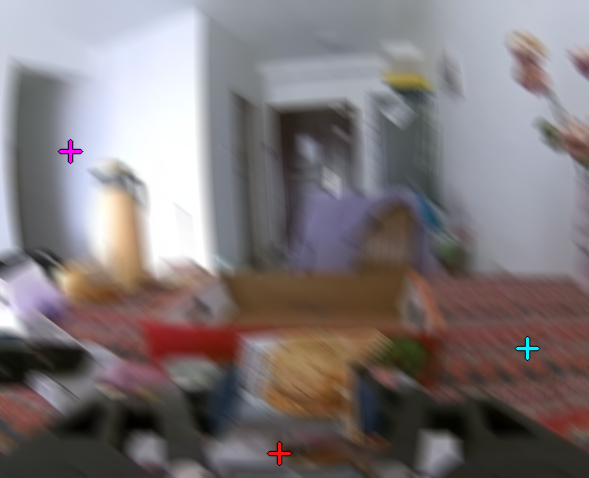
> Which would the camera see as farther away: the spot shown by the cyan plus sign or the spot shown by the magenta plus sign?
spot shown by the magenta plus sign
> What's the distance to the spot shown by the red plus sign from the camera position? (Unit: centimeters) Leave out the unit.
21
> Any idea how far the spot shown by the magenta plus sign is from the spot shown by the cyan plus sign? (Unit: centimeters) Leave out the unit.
403
